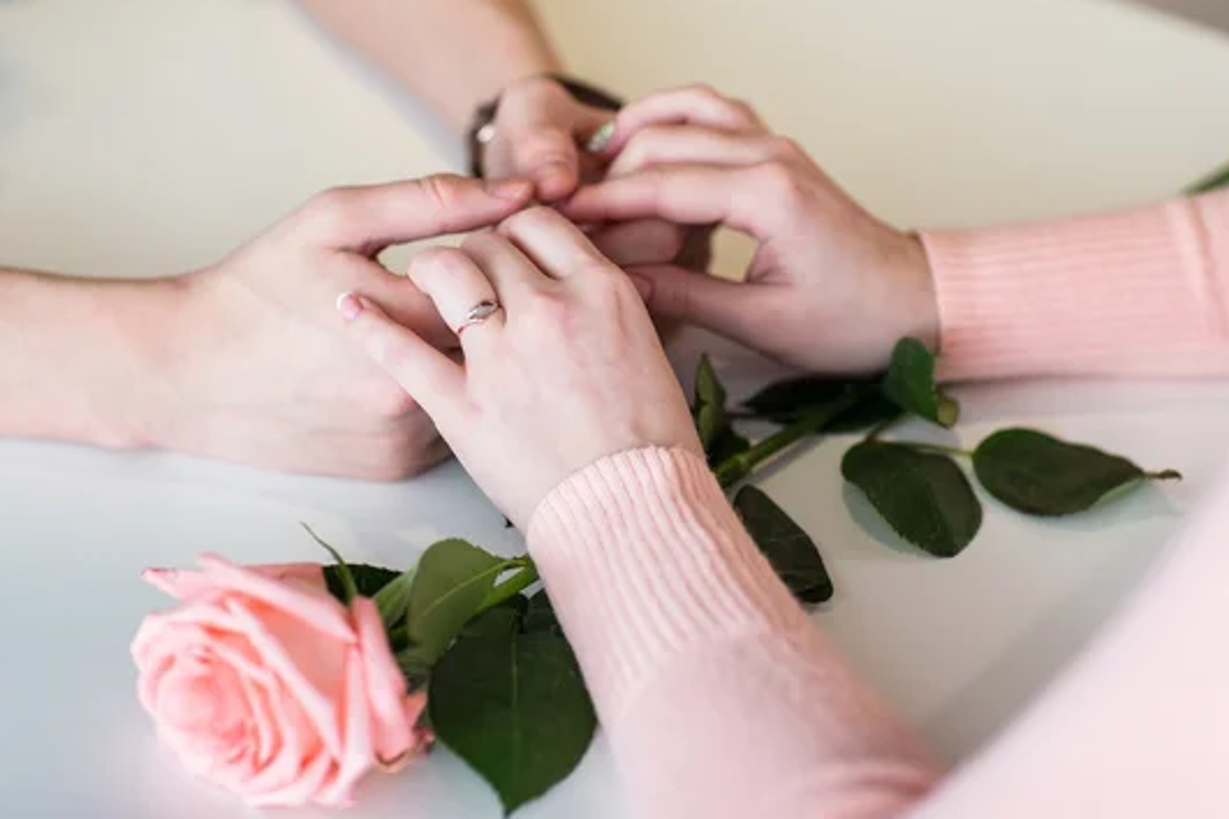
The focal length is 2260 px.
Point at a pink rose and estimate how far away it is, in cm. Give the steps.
Position in the image: (274, 683)
Edge pixels: (149, 616), (410, 755)
Apparent span = sqrt((410 - 149)^2 + (755 - 616)^2) = 296 px
Actual span ≈ 7.8 cm
Depth = focal length * actual span / apparent span = 2260 * 7.8 / 296 = 59.6 cm
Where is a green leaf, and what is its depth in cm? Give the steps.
Position in the image: (1051, 473)
Edge pixels: (973, 463), (1176, 477)
Apparent span = sqrt((1176 - 973)^2 + (477 - 463)^2) = 203 px
Actual span ≈ 6.6 cm
Depth = focal length * actual span / apparent span = 2260 * 6.6 / 203 = 73.5 cm
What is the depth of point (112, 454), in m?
0.715
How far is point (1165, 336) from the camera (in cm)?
77.1
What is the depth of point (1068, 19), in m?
0.972
